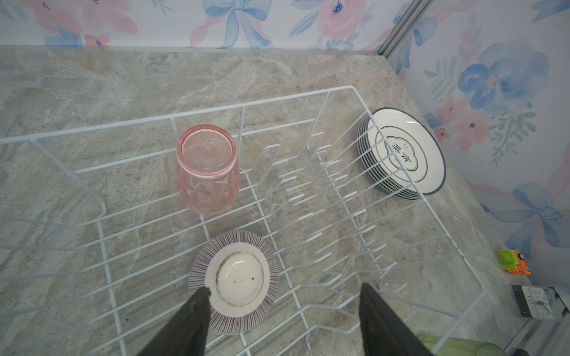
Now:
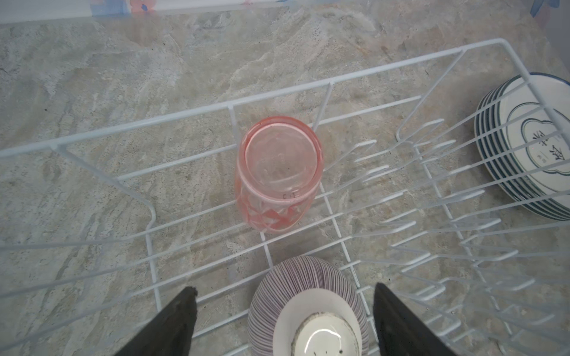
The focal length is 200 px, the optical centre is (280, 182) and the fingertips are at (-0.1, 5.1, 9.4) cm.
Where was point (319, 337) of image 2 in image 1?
[237, 269]
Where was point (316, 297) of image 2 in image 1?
[236, 246]
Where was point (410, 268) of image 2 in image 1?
[316, 237]
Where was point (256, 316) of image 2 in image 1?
[194, 270]
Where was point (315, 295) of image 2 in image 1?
[236, 245]
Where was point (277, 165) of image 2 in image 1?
[207, 157]
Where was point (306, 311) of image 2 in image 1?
[228, 253]
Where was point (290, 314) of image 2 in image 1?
[218, 258]
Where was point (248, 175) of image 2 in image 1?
[184, 161]
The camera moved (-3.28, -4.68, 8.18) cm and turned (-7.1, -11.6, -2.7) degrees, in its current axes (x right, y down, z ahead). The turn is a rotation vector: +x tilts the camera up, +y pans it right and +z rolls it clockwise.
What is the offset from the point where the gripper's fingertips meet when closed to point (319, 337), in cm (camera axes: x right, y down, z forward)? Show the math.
Same point in image 1: (237, 269)
Lens distortion: small
Without the rotation = (237, 269) rotated by (7.1, 11.6, 2.7) degrees = (276, 238)
Parallax in y = 238 - 337 = -99 px
Pixels from centre = 238 - 182 = 56 px
Depth = (focal length * move down - pixels from centre * move ahead) / parallax = (200 * (-4.68) - 56 * 8.18) / (-99) = (-936 - 458.08) / (-99) = -1394.08 / (-99) = 14.1 cm
Right of the camera: about 2.7 cm
Down from the camera: about 10.2 cm
From the fingertips = (right, down, depth) - fingertips = (2.7, 10.2, 14.1) - (-0.1, 5.1, 9.4) = (2.8, 5.1, 4.7) cm
Between the fingers? no
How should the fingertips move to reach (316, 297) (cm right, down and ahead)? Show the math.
Same point in image 1: (236, 246)
Lens distortion: small
Without the rotation = (236, 246) rotated by (7.1, 11.6, 2.7) degrees = (276, 217)
Parallax in y = 217 - 297 = -80 px
Pixels from centre = 217 - 182 = 35 px
Depth = (focal length * move down - pixels from centre * move ahead) / parallax = (200 * (-4.68) - 35 * 8.18) / (-80) = (-936 - 286.3) / (-80) = -1222.3 / (-80) = 15.3 cm
Right of the camera: about 2.7 cm
Down from the camera: about 8.2 cm
From the fingertips = (right, down, depth) - fingertips = (2.7, 8.2, 15.3) - (-0.1, 5.1, 9.4) = (2.8, 3.1, 5.9) cm
Between the fingers? no
